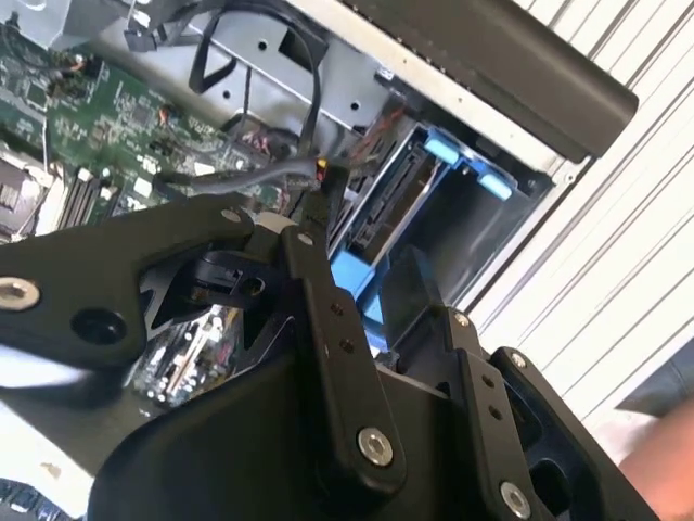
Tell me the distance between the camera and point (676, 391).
61.2 centimetres.
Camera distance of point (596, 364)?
42.7 centimetres.
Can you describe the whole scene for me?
An open metal computer chassis lies on a pale surface with long parallel lines, showing electronics, dark cables and blue plastic pieces inside. A black jointed gripper with silver screws fills much of the foreground. A bit of someone's skin is visible at the lower right edge.
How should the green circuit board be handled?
Gently, by its edges, with static protection.
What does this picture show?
A black robotic gripper reaches over an opened computer case with a green circuit board, cables and bright blue plastic parts inside.
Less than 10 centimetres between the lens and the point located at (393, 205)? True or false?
False.
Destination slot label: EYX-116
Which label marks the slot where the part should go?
EYX-116
